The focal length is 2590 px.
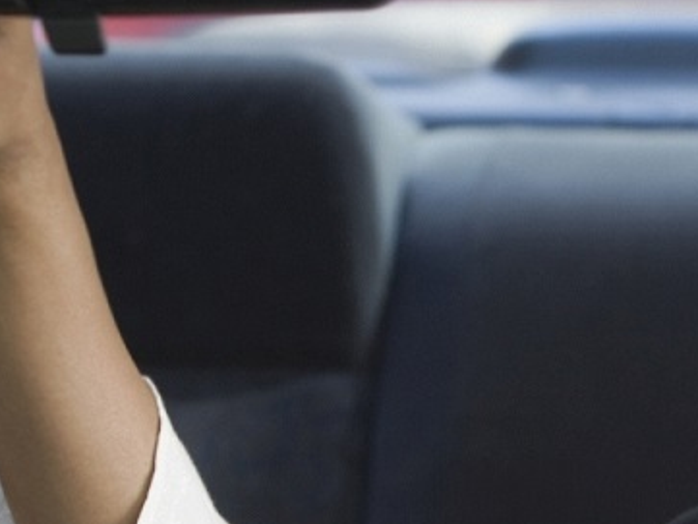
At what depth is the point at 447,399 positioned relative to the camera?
8.06 ft

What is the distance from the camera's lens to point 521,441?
2.41 meters

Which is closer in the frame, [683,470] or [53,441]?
[53,441]

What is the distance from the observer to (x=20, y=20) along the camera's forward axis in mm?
1234

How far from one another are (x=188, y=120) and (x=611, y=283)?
17.4 inches

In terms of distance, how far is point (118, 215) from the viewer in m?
2.53

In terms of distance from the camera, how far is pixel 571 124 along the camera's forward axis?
117 inches

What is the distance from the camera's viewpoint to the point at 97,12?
946 mm

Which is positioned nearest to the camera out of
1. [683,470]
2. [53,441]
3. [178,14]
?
[178,14]

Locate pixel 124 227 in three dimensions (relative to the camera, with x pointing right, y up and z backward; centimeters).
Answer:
(-21, 3, -253)

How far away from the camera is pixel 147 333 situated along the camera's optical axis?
2.51m

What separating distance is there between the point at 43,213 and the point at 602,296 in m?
1.21

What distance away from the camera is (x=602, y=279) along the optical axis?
8.16ft

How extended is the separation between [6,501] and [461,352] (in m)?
1.14

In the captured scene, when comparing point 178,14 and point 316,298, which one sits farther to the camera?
point 316,298

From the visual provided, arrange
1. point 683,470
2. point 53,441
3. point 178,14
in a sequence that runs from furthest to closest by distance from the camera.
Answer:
point 683,470 → point 53,441 → point 178,14

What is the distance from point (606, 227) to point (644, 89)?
0.56 m

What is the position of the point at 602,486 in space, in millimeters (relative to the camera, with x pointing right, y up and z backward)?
(229, -203, -2339)

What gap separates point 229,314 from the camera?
250 centimetres

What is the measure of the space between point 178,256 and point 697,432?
528 millimetres

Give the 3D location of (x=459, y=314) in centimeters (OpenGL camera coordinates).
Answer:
(11, -5, -251)

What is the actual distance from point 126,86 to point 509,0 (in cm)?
80

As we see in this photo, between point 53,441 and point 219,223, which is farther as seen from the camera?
point 219,223
